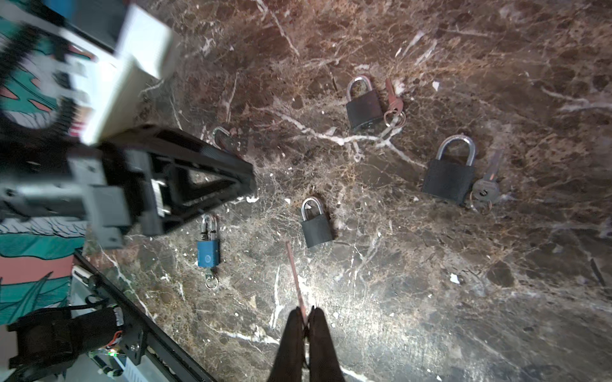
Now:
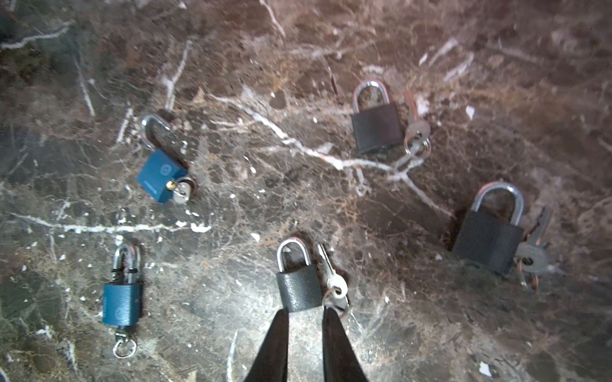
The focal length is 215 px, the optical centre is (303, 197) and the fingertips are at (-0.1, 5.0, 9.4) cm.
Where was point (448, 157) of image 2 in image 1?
[420, 123]
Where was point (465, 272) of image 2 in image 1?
[436, 208]
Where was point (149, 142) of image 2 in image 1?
[217, 146]
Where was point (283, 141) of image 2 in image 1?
[302, 131]
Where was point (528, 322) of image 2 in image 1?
[487, 240]
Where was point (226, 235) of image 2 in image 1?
[269, 202]
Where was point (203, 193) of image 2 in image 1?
[252, 175]
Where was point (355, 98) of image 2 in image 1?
[348, 91]
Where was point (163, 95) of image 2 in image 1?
[223, 113]
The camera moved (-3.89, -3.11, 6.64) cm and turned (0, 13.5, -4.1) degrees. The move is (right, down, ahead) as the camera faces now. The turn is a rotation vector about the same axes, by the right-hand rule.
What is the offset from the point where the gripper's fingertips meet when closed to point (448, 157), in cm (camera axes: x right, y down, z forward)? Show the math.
Same point in image 1: (420, 123)
Lens distortion: small
Without the rotation = (420, 123) rotated by (0, -13.5, 4.1) degrees = (365, 136)
Disparity in x = 365 - 448 = -83 px
Pixels from centre = 365 - 303 = 62 px
Depth = (focal length * move right - pixels from centre * move ahead) / disparity = (215 * (-3.89) - 62 * 6.64) / (-83) = (-836.35 - 411.68) / (-83) = -1248.03 / (-83) = 15.0 cm
Right of the camera = (x - centre x) * depth / focal length = (448 - 303) * 15.0 / 215 = 10.1 cm
Down from the camera = (y - centre y) * depth / focal length = (157 - 197) * 15.0 / 215 = -2.8 cm
From the fingertips = (right, down, depth) - fingertips = (10.1, -2.8, 15.0) - (-0.1, 5.0, 9.4) = (10.2, -7.8, 5.6) cm
Between the fingers? no
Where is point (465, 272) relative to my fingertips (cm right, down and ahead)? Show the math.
Same point in image 1: (436, 208)
Lens distortion: small
Without the rotation = (436, 208) rotated by (0, -13.5, 4.1) degrees = (373, 214)
Disparity in x = 373 - 465 = -92 px
Pixels from centre = 373 - 303 = 70 px
Depth = (focal length * move right - pixels from centre * move ahead) / disparity = (215 * (-3.89) - 70 * 6.64) / (-92) = (-836.35 - 464.8) / (-92) = -1301.15 / (-92) = 14.1 cm
Right of the camera ≈ 10.7 cm
Down from the camera ≈ 4.6 cm
From the fingertips = (right, down, depth) - fingertips = (10.7, 4.6, 14.1) - (-0.1, 5.0, 9.4) = (10.8, -0.4, 4.7) cm
Between the fingers? no
